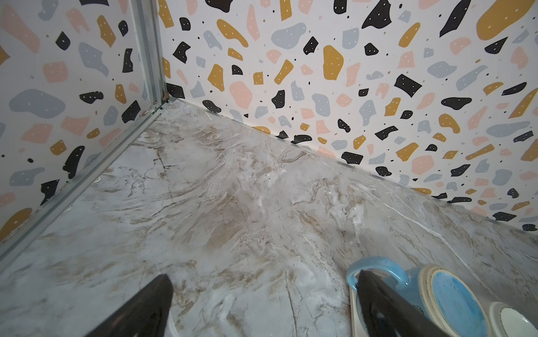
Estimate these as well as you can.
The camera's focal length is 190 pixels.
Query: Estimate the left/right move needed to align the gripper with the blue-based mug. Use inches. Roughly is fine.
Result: right 8
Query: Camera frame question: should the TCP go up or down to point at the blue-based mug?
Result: down
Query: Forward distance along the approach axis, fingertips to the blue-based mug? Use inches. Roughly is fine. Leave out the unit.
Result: 3
